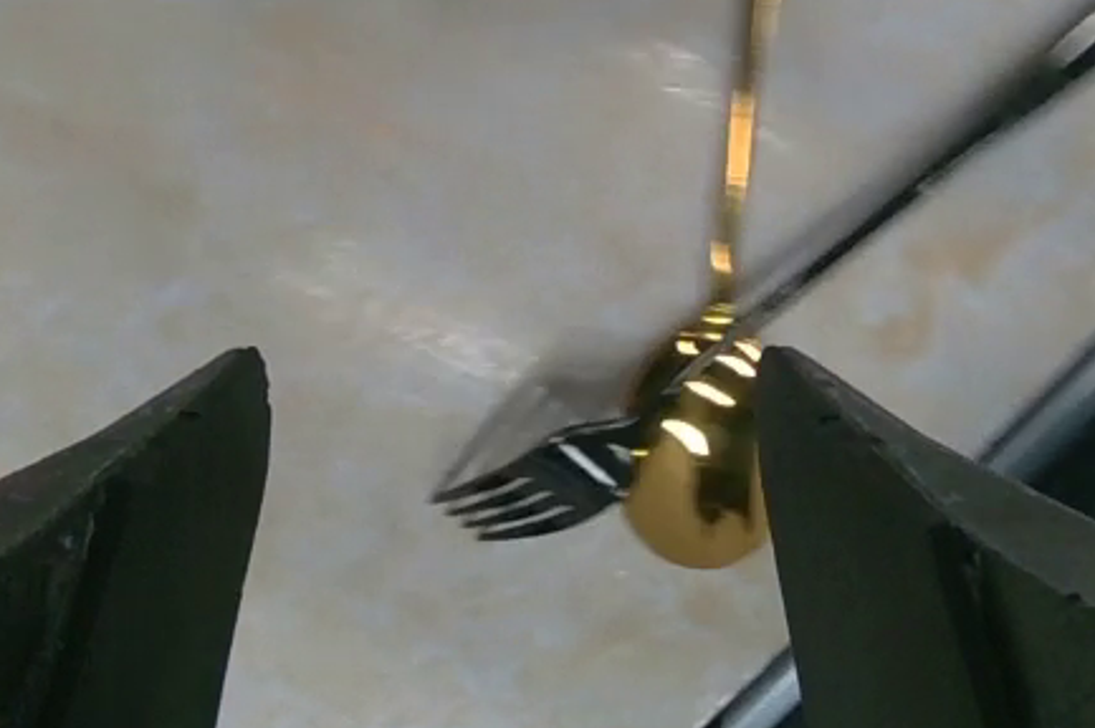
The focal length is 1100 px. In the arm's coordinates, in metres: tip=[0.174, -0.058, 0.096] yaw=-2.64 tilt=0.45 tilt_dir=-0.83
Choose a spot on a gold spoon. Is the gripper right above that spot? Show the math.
Gold spoon: pixel (699, 521)
Going straight down, the gripper lands at: (565, 135)
Gap right in the image ≈ 0.033 m
Gap up in the image ≈ -0.085 m
Image right, in the arm's axes = (cos(yaw), sin(yaw)) = (cos(-2.64), sin(-2.64)) = (-0.877, -0.481)
Image up, in the arm's axes = (-sin(yaw), cos(yaw)) = (0.481, -0.877)
Move = gap right × image right + gap up × image up = 0.033 × (-0.877, -0.481) + (-0.085) × (0.481, -0.877) = (-0.070, 0.059) m
New position = tip + move = (0.174, -0.058) + (-0.070, 0.059) = (0.104, 0.001) m
Distance to move = √((-0.070)² + 0.059²) = 0.092 m
Lined up (within 0.02 m)? 0.092 ≥ 0.02, so no
